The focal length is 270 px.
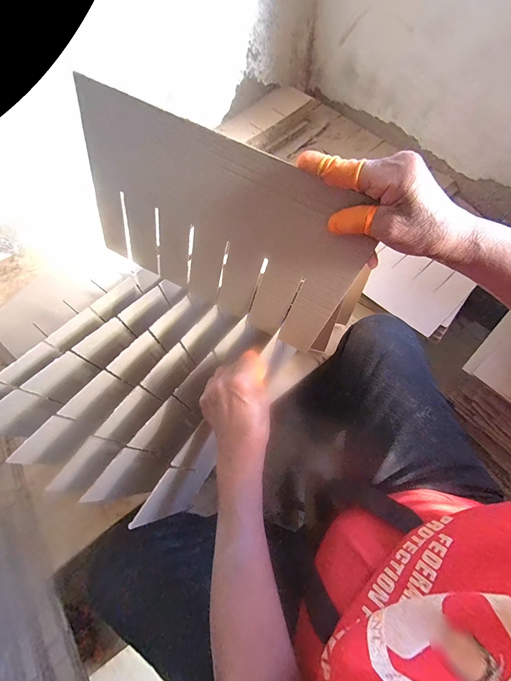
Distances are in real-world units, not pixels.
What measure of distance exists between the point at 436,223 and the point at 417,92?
80.4cm

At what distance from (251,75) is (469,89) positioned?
1.879ft

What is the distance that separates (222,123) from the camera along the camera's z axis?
82.7 centimetres

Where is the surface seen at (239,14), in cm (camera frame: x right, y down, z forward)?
(-3.9, -81.6, 67.9)

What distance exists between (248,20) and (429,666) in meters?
1.160

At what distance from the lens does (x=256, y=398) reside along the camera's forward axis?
0.293 metres

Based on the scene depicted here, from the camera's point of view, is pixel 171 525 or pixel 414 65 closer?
pixel 171 525

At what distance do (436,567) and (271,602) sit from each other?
15.0 centimetres

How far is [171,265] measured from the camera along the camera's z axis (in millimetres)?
388

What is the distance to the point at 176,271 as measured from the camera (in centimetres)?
39.2

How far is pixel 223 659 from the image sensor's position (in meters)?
0.231

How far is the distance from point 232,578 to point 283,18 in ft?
3.957

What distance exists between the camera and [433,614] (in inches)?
7.35

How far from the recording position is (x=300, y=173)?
24.4 centimetres

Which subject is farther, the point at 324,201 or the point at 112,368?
the point at 112,368

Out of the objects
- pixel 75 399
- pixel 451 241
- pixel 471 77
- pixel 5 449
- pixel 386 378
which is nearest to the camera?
pixel 451 241

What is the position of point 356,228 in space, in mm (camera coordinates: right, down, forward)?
(89, -99, 240)

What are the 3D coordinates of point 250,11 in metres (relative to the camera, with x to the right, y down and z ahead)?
(-0.013, -0.825, 0.679)

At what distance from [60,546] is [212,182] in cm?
61.6

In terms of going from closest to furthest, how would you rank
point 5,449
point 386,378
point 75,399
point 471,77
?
1. point 75,399
2. point 386,378
3. point 5,449
4. point 471,77

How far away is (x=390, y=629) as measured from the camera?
0.195 m

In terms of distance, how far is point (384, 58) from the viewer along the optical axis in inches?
28.23

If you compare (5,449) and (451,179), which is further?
(451,179)
